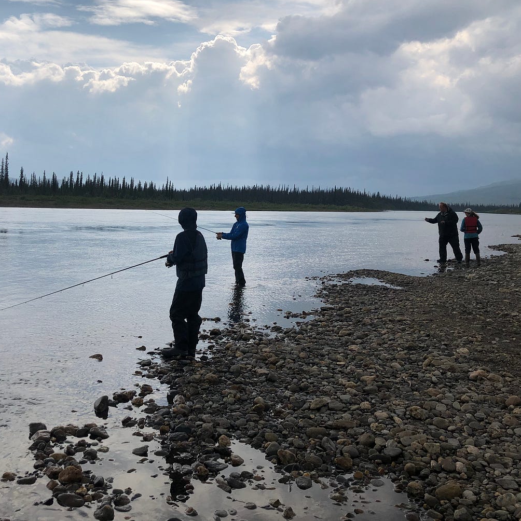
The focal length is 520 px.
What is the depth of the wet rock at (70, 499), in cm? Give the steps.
Edge pixels: (55, 497), (85, 502)
True span: about 28.4 cm
Span in pixels = sqrt((85 - 55)^2 + (502 - 497)^2) = 30 px
Distance = focal length * true span / span in pixels = 520 * 28.4 / 30 = 492.3 cm
